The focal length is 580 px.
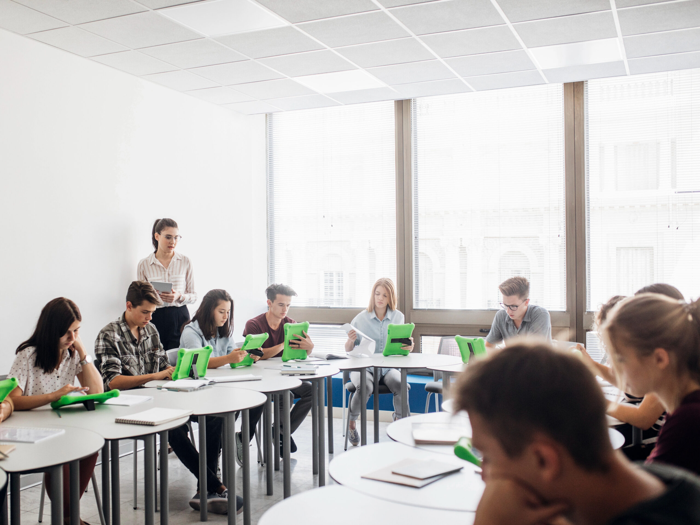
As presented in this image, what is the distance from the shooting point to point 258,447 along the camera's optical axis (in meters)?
4.26

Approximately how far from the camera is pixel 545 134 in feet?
17.3

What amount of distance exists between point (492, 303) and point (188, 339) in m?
2.90

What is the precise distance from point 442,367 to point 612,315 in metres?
2.70

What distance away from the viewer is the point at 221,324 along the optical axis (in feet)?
12.9

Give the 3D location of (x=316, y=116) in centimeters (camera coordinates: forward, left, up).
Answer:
(615, 35, 154)

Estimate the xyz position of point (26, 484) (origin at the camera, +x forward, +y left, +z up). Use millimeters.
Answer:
(3715, 2059, -1414)

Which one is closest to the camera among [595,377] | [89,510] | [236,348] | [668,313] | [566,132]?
[595,377]

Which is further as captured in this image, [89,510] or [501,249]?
[501,249]

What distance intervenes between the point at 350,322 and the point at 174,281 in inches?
72.9

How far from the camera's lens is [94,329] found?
4.26m

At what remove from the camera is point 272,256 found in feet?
20.9

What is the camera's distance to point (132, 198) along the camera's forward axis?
4598 mm

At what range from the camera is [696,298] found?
139 centimetres

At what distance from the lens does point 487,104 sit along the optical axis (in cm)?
546

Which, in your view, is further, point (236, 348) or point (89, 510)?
point (236, 348)

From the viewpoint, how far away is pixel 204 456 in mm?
3293

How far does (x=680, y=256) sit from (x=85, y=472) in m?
4.68

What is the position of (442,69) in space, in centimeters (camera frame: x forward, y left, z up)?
(461, -73, 153)

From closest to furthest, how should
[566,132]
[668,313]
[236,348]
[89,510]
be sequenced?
[668,313]
[89,510]
[236,348]
[566,132]

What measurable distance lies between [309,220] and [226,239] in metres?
0.93

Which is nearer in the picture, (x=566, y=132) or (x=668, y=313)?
(x=668, y=313)

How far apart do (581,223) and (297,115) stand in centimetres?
308
